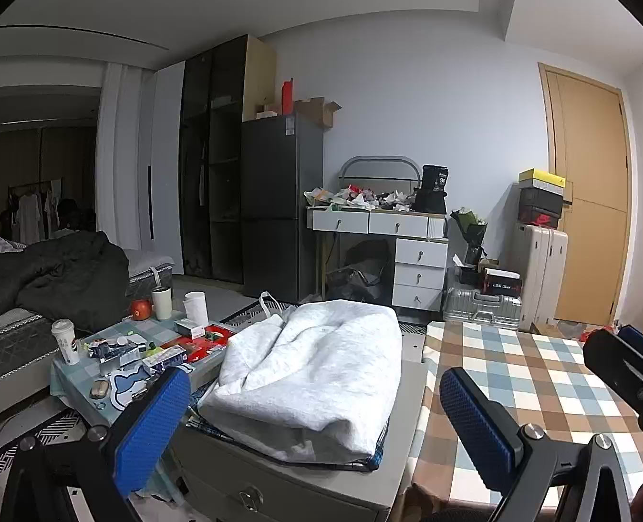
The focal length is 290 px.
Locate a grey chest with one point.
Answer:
[285,500]

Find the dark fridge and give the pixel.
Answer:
(281,200)

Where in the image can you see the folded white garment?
(314, 381)

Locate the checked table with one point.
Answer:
(529, 391)

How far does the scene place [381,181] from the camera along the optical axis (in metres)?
2.089

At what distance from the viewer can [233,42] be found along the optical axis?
191.3 centimetres

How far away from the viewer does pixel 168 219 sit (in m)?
2.438

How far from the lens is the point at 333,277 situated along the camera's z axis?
6.922 ft

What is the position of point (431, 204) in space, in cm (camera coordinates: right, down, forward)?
(67.9, -35.8, 169.8)

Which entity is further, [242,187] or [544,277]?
[242,187]

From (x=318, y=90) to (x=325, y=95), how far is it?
3.16 inches

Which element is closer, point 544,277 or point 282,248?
point 544,277

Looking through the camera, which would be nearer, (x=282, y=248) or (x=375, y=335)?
(x=375, y=335)

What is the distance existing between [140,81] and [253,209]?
2.053m

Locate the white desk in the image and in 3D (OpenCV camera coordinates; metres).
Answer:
(409, 248), at (0.543, -0.084, 1.738)

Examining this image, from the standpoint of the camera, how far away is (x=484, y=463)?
6.7 centimetres

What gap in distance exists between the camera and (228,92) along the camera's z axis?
2.019 metres

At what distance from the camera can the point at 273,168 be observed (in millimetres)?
1950

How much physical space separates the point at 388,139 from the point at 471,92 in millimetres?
778

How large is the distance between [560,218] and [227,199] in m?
2.420

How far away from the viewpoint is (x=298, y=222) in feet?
6.477

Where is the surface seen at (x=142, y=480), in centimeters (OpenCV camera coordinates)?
(-5.3, 6.3, 5.5)

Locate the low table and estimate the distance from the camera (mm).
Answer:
(76,386), 423 mm
